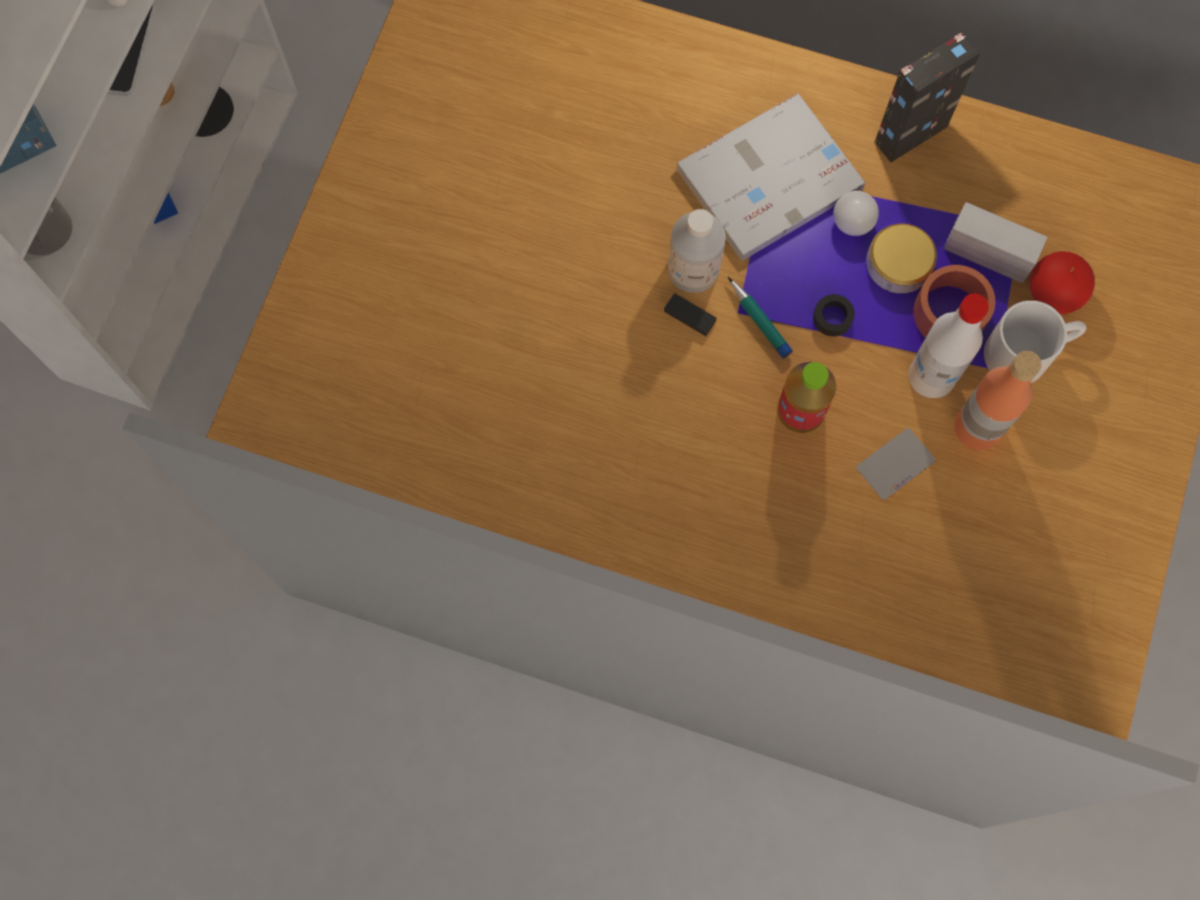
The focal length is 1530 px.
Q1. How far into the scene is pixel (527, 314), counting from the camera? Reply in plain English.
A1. The depth is 6.4 ft.

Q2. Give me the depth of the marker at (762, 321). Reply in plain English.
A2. Roughly 6.3 ft.

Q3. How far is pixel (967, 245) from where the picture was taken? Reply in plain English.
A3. Roughly 6.3 ft from the viewpoint.

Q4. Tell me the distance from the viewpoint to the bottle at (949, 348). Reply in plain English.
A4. The depth is 5.8 ft.

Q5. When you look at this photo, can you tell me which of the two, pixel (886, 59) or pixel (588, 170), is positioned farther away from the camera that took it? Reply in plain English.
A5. That would be pixel (886, 59).

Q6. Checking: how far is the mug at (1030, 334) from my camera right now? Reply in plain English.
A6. 6.3 ft from the camera.

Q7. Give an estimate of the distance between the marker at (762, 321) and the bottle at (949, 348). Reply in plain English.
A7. Looks like 0.8 ft.

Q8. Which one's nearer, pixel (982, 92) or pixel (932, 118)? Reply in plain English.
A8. Looks like pixel (932, 118).

